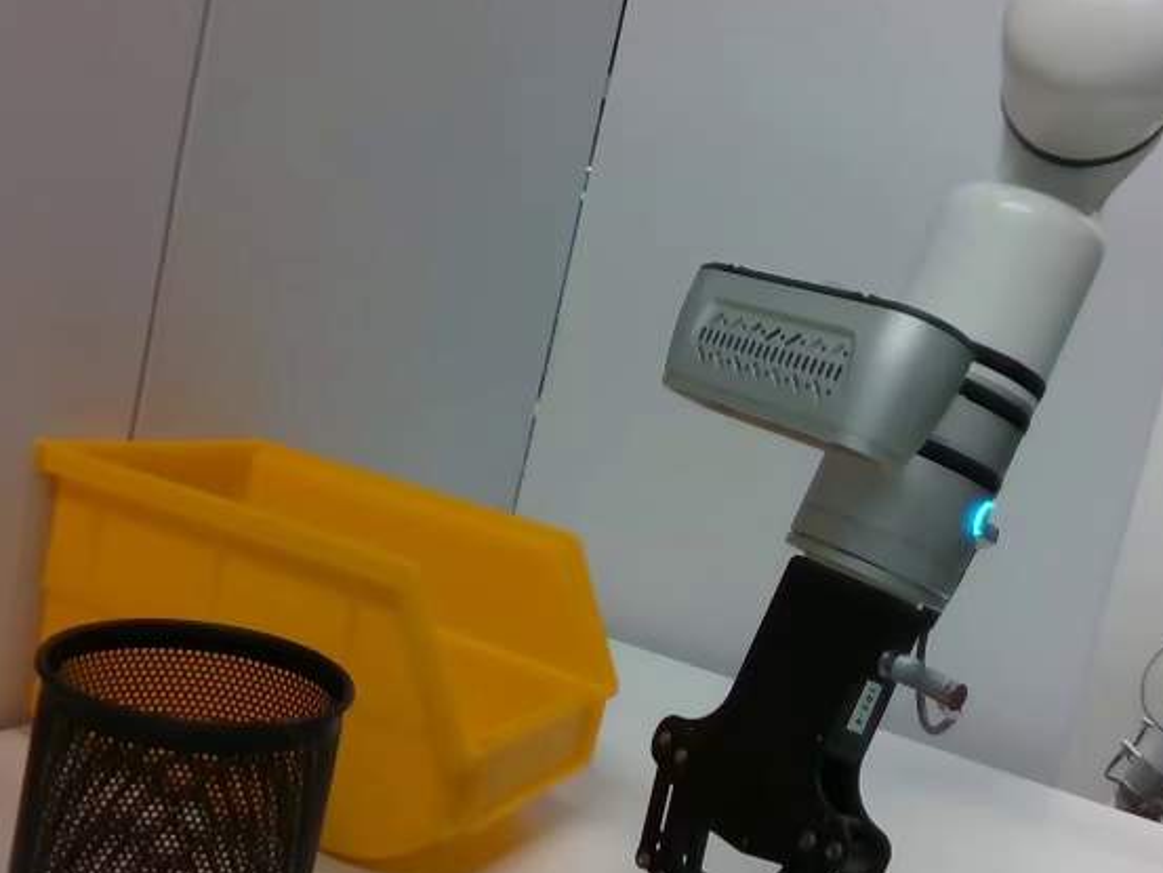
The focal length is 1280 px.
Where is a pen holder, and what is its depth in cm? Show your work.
Location: (171, 806)
Edges: (24, 776), (321, 818)
Span in the image = sqrt((321 - 24)**2 + (818 - 776)**2) = 300 px
True span ~ 7.6 cm
Depth = focal length * true span / span in the image = 1280 * 7.6 / 300 = 32.4 cm
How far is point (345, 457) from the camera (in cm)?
72.8
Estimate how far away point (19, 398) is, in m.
0.51
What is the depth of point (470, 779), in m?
0.46
